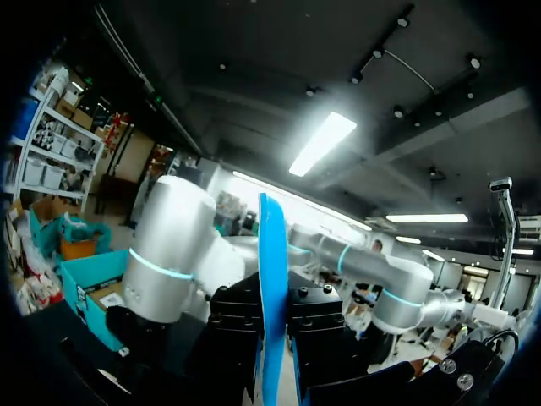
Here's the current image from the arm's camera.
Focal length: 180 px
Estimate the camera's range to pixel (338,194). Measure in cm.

543.9 centimetres

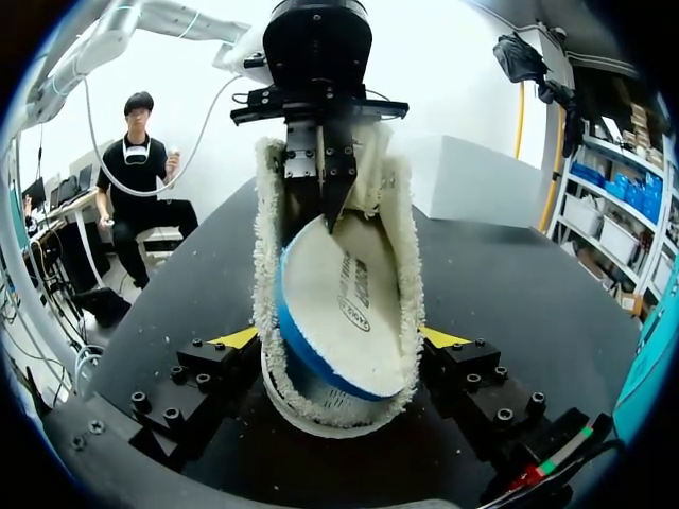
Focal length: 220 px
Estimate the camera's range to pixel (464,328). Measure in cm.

14.4 centimetres

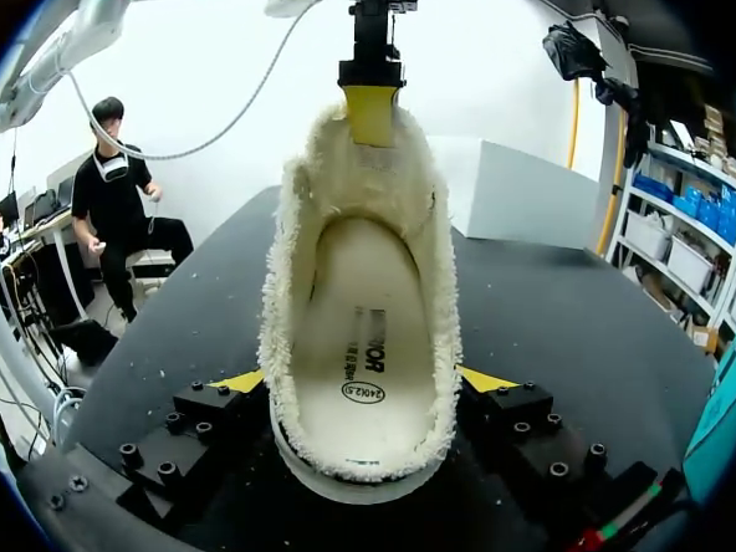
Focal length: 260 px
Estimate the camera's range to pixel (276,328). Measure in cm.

8.6 centimetres

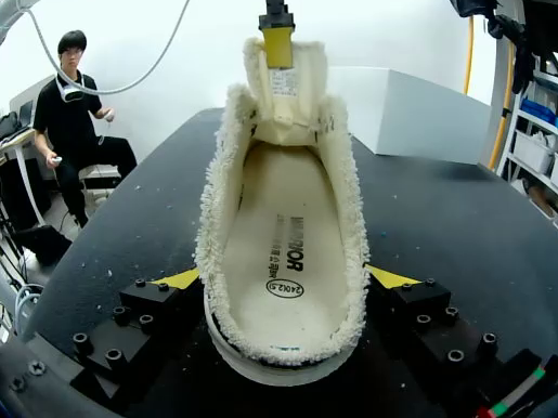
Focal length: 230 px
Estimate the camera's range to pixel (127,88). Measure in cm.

112.9 centimetres

